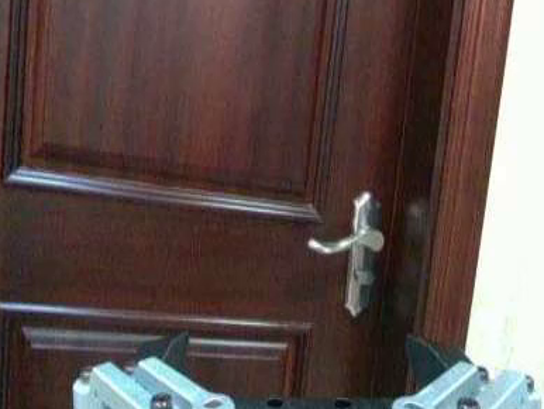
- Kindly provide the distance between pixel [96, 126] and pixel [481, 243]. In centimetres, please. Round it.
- Close to 56 centimetres.
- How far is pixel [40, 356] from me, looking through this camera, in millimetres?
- About 643 millimetres.
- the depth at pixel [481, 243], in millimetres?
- That's 664 millimetres.
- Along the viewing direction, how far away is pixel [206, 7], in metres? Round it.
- I'd say 0.64 metres.
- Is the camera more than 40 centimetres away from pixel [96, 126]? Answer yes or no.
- Yes.
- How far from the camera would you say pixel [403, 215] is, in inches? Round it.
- 27 inches.
